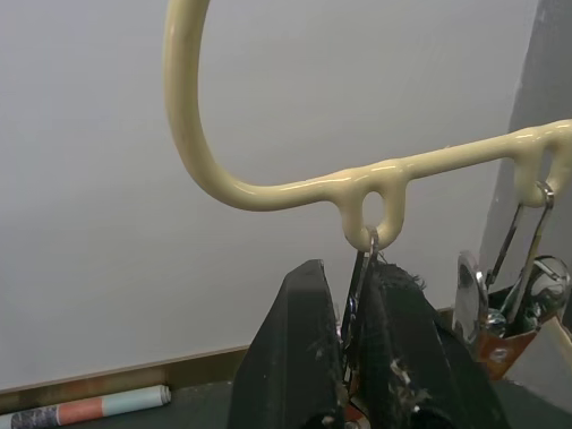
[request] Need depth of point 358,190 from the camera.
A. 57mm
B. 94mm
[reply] B.
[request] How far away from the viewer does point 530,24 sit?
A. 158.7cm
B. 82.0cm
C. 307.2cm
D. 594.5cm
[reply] B.
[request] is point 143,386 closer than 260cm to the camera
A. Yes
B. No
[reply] A.
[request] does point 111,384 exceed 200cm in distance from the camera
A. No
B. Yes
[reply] A.
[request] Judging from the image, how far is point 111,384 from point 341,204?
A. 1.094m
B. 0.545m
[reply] A.
